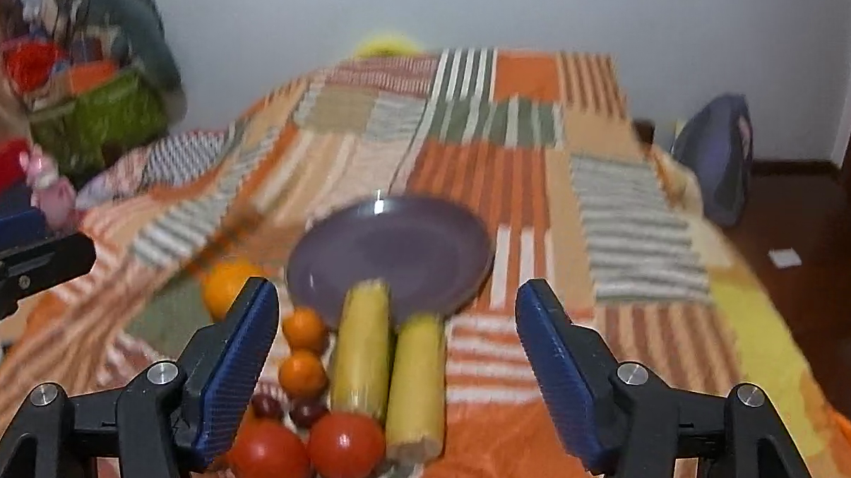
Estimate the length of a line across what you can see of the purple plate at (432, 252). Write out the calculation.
Real size ≈ 19.5 cm
Opposite edges: (286, 270), (492, 246)
Size in the image = √((492 − 286)² + (270 − 246)²) = 207 px
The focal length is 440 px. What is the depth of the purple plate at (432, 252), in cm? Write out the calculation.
Distance from the camera = focal length × real size ÷ size in the image = 440 × 19.5 ÷ 207 = 41.4 cm
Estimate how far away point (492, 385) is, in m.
0.269
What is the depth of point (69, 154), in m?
1.324
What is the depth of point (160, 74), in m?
1.512
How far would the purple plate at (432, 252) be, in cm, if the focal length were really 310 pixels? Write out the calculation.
Distance from the camera = focal length × real size ÷ size in the image = 310 × 19.5 ÷ 207 = 29.2 cm
